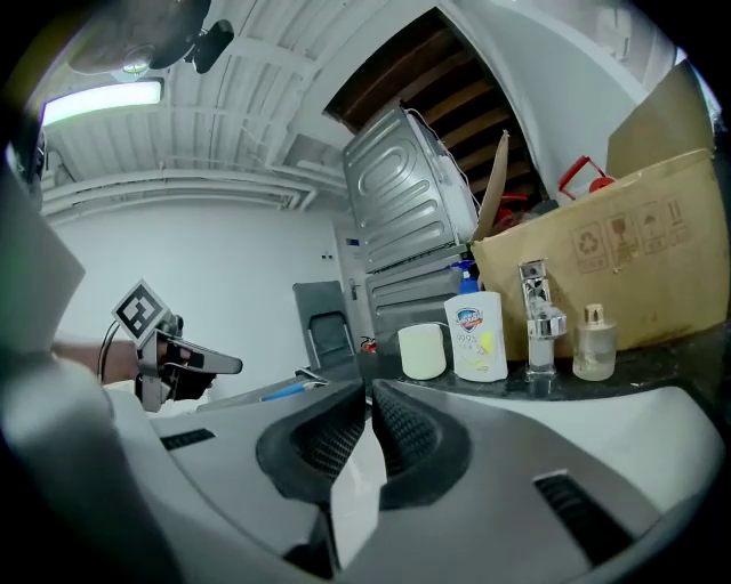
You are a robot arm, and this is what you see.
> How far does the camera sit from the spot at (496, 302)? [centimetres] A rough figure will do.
The camera is 23 centimetres from the spot at (496, 302).
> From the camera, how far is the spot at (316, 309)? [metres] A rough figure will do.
Maybe 2.08 metres.
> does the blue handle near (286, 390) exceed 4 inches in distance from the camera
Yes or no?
yes
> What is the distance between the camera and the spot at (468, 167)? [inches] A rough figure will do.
It's 55 inches away.
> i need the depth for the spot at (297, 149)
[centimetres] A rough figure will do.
The spot at (297, 149) sits about 156 centimetres away.
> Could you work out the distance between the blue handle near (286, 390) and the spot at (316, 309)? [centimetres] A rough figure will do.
I get 187 centimetres.
